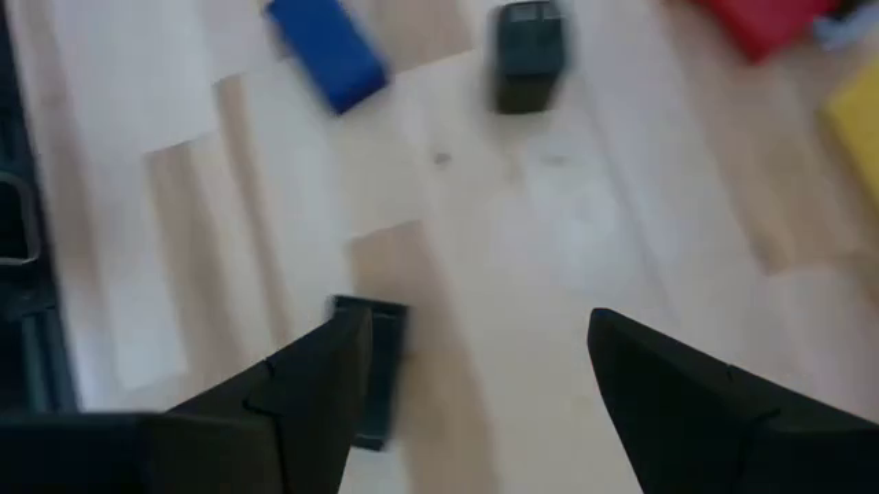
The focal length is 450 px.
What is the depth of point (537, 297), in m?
0.200
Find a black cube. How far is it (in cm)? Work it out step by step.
Pixel: (529, 51)
Edge pixels: (492, 57), (566, 57)
Apparent span = 566 − 492 = 74 px
Real span ≈ 2.9 cm
Depth = focal length × real span ÷ apparent span = 450 × 2.9 ÷ 74 = 17.6 cm
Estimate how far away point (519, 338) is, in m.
0.198
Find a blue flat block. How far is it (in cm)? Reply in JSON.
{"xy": [327, 51], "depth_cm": 20.2}
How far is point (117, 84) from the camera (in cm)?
22.4
